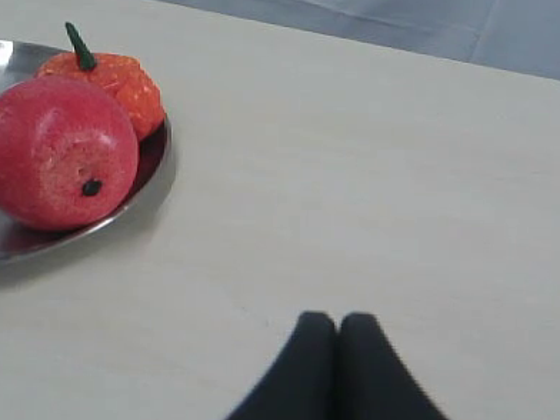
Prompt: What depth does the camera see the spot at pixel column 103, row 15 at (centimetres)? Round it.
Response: Approximately 64 centimetres.

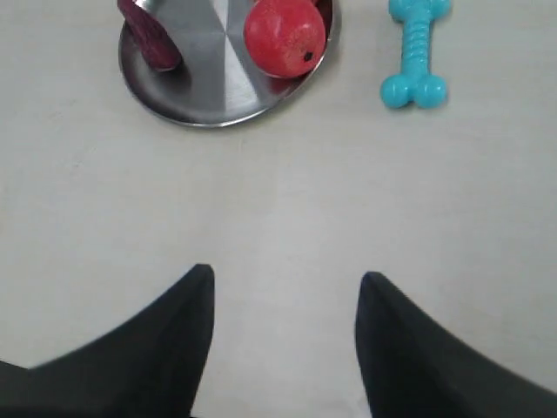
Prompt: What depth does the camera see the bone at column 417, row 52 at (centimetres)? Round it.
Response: Approximately 42 centimetres.

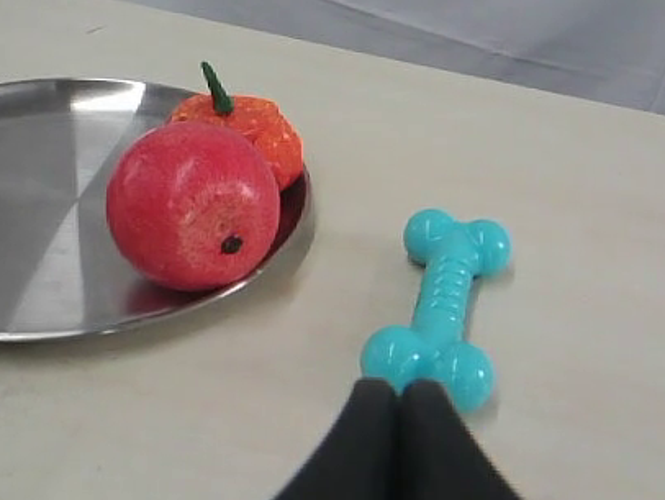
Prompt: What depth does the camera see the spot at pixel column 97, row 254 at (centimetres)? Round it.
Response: Approximately 42 centimetres.

